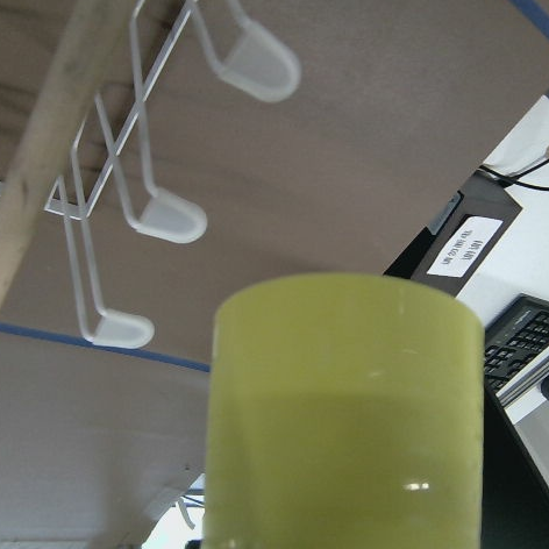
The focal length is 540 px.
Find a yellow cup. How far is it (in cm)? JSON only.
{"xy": [346, 404], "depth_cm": 10.4}
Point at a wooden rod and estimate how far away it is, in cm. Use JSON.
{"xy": [100, 16], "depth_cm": 15.4}
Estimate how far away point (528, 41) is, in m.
0.347
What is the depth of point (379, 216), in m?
0.421
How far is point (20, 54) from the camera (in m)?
0.279
